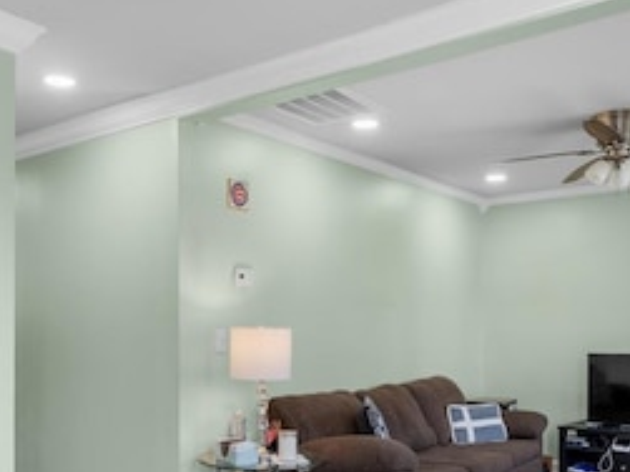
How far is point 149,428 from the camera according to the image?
4.02m

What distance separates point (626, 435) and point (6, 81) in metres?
5.03

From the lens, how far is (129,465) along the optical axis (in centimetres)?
408

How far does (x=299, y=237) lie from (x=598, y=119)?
1.90m

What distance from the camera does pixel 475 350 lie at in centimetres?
718

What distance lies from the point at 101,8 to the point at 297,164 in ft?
6.97

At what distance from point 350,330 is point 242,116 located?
5.72 feet

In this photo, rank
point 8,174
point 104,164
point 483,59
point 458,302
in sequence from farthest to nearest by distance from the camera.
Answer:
point 458,302, point 104,164, point 483,59, point 8,174

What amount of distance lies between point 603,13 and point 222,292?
2377mm

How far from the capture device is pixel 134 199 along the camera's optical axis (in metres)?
4.29

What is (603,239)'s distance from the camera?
674cm

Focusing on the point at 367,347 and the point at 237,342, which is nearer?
the point at 237,342

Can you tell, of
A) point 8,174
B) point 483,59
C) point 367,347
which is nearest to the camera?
point 8,174

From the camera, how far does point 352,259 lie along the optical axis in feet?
18.1

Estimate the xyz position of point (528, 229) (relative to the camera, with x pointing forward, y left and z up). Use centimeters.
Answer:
(717, -195, 2)

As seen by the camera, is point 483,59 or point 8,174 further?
point 483,59

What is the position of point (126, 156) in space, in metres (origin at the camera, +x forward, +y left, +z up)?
(4.37, 1.08, 0.43)

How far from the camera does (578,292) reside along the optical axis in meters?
6.82

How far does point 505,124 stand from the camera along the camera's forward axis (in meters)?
4.90

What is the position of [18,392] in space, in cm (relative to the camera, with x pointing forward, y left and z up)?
(477, 194, -103)

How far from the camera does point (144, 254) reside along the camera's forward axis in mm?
4188

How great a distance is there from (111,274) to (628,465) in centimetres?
411

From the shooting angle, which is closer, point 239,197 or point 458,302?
point 239,197
